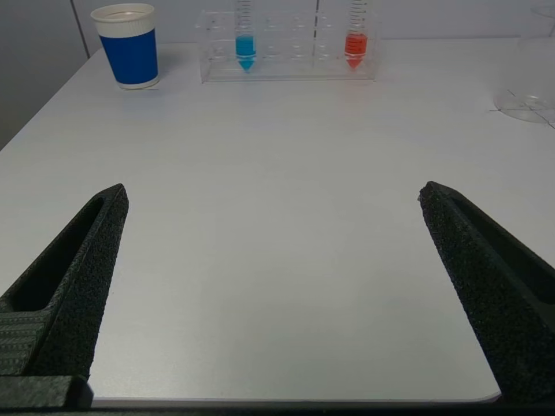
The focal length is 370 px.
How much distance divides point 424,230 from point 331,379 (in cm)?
14.7

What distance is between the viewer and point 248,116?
438mm

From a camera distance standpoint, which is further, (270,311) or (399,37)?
(399,37)

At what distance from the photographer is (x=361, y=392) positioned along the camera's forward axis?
207 millimetres

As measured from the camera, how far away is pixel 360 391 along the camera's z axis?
0.208 metres

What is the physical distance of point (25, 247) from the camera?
277 mm

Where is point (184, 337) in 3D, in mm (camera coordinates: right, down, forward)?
(-58, 80, 227)

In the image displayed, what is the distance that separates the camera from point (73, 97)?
1.536 feet

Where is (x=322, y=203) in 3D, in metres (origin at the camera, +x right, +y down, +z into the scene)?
(0.038, -0.004, 0.324)

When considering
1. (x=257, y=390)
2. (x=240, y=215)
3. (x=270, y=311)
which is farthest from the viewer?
(x=240, y=215)

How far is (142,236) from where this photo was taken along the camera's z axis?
28.8 cm

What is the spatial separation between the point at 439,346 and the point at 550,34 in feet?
1.180

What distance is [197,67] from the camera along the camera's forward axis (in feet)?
1.794

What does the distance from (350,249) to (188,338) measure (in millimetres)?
133

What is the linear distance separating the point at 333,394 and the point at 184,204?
0.190 m

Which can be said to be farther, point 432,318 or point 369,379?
point 432,318

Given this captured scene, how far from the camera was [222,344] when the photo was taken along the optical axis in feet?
0.737

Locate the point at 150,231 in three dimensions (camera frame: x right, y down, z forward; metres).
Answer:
(-0.102, 0.019, 0.293)

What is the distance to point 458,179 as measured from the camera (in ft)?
1.167

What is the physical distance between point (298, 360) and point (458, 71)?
50.0 cm

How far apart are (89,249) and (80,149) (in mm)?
343

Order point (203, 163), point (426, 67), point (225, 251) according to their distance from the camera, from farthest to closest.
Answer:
point (426, 67)
point (203, 163)
point (225, 251)

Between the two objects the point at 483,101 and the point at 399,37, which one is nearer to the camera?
the point at 483,101
